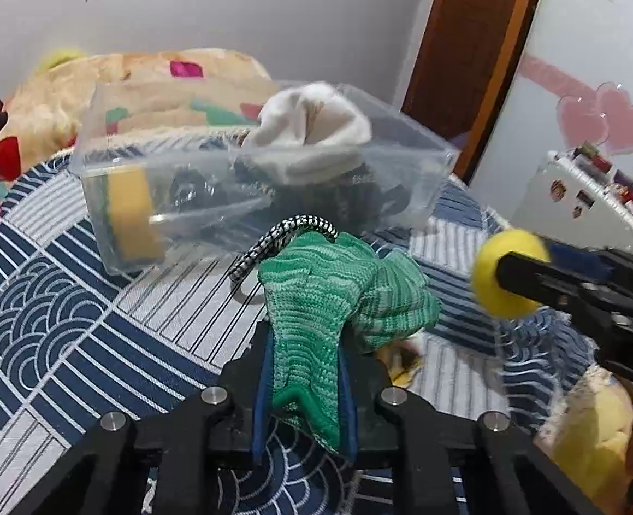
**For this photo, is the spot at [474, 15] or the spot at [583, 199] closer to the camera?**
spot at [583, 199]

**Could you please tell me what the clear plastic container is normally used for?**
Storing or holding items

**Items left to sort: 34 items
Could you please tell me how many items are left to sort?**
There are 34 items left to sort.

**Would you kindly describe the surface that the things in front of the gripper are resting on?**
They are resting on a navy and white patterned fabric.

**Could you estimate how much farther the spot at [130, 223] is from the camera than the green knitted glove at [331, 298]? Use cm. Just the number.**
4.1

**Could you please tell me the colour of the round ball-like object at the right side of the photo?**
The round ball-like object is yellow.

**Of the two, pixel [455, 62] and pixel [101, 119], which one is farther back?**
pixel [455, 62]

